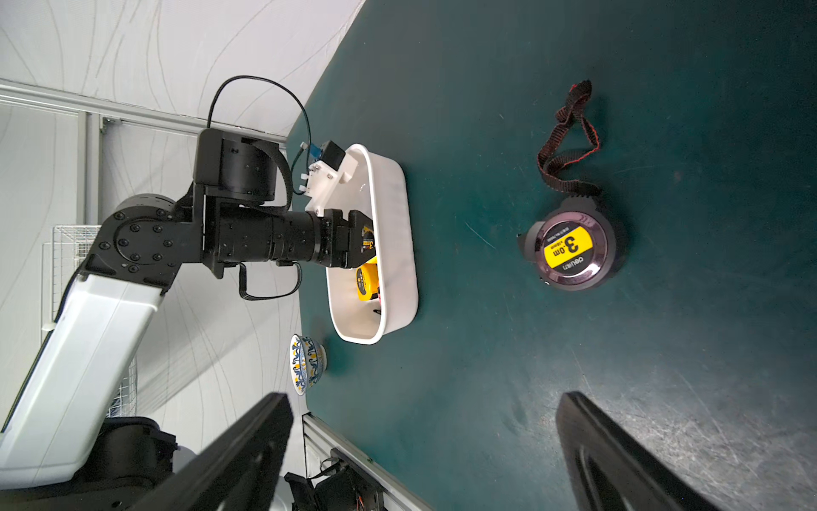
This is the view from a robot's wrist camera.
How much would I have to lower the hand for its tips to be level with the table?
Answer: approx. 7.3 in
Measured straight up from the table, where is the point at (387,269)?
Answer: approx. 2.0 in
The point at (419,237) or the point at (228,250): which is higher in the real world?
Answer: the point at (228,250)
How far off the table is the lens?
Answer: approx. 9.7 in
